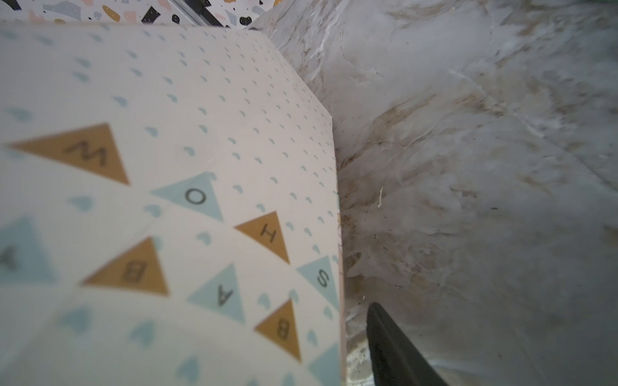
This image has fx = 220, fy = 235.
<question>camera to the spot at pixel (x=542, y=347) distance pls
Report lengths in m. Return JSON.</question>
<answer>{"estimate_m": 0.10}</answer>
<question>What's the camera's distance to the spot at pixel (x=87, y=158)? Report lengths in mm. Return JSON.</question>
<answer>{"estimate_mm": 53}</answer>
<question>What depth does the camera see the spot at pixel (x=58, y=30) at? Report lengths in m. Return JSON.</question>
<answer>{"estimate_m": 0.07}</answer>
